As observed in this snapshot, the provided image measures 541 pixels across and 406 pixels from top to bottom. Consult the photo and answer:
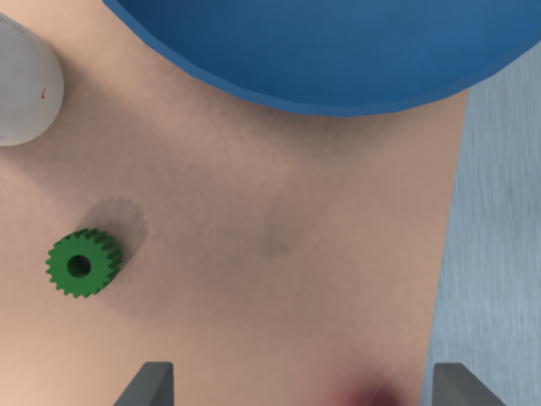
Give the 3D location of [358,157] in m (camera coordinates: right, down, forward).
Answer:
(0.033, -0.017, 0.173)

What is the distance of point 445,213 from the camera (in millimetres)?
177

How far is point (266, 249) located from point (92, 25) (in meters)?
0.103

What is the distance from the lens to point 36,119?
152 millimetres

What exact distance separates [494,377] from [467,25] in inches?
5.44

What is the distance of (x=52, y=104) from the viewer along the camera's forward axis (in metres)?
0.158

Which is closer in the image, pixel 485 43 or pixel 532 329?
pixel 485 43

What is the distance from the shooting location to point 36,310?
172 mm

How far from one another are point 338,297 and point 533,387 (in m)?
0.092

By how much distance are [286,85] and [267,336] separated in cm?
9.6

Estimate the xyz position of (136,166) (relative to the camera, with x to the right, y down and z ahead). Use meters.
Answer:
(-0.049, -0.013, 0.168)

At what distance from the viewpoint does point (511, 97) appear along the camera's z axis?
17.6 centimetres

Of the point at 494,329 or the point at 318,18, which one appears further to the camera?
the point at 494,329

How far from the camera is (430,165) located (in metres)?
0.174

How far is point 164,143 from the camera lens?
0.168m

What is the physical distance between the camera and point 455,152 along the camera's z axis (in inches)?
6.87

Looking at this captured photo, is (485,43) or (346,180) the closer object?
(485,43)
